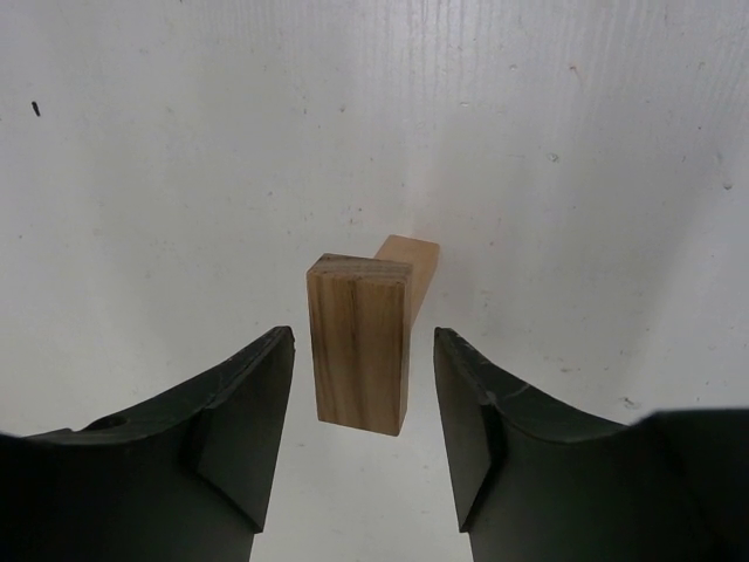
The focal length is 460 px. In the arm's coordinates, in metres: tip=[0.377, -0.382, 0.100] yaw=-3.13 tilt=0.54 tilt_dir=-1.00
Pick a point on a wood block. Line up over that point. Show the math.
Wood block: pixel (365, 301)
Going straight down, the gripper lands at: (359, 337)
Offset right in the picture ≈ 0.006 m
Offset up in the picture ≈ 0.019 m
Picture right, in the arm's axes = (cos(yaw), sin(yaw)) = (cos(-3.13), sin(-3.13)) = (-1.000, -0.012)
Picture up, in the arm's axes = (-sin(yaw), cos(yaw)) = (0.012, -1.000)
Move = offset right × picture right + offset up × picture up = 0.006 × (-1.000, -0.012) + 0.019 × (0.012, -1.000) = (-0.006, -0.019) m
New position = tip + move = (0.377, -0.382) + (-0.006, -0.019) = (0.371, -0.401) m
Length of the move = √((-0.006)² + (-0.019)²) = 0.01992 m
Lined up before the move (within 0.02 m)? 0.01992 < 0.02, so yes
